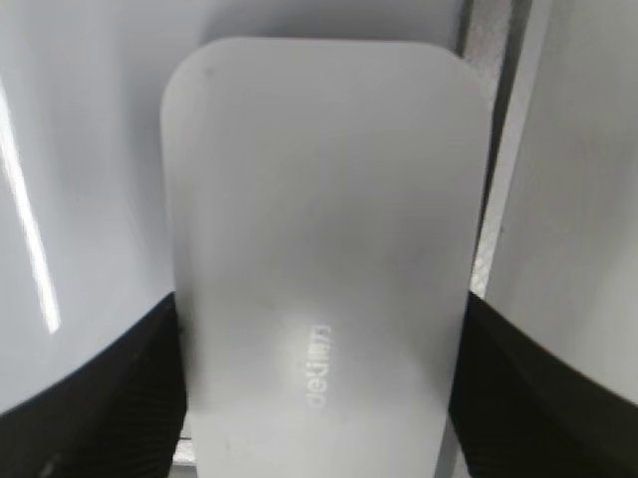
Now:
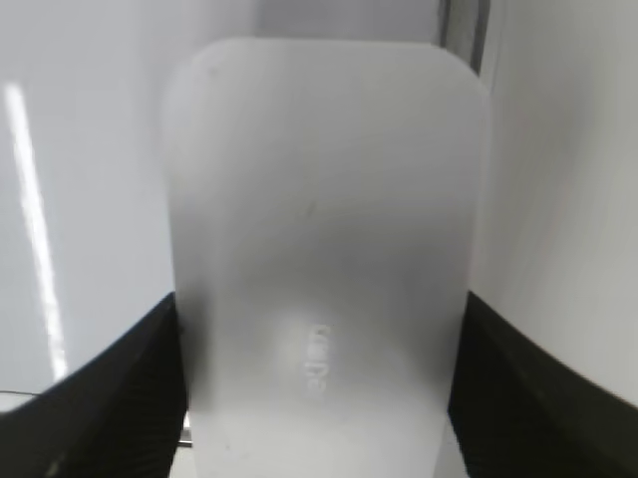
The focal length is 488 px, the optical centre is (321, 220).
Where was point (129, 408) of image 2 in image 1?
on the gripper
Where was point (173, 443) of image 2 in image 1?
on the gripper
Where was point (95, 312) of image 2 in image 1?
[15, 326]
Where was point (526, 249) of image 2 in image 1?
[576, 244]
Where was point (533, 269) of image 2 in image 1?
[583, 268]
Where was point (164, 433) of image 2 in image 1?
on the gripper
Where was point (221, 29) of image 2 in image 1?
out of view
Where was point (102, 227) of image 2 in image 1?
[8, 222]
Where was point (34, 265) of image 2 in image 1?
out of view
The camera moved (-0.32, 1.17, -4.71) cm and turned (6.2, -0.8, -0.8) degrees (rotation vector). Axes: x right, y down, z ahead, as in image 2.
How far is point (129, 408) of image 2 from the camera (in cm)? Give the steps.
Match in image 1: it moves with the camera, so can't triangulate
Depth ≈ 7.7 cm
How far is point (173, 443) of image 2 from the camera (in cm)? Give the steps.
Match in image 1: it moves with the camera, so can't triangulate
Depth ≈ 10.1 cm
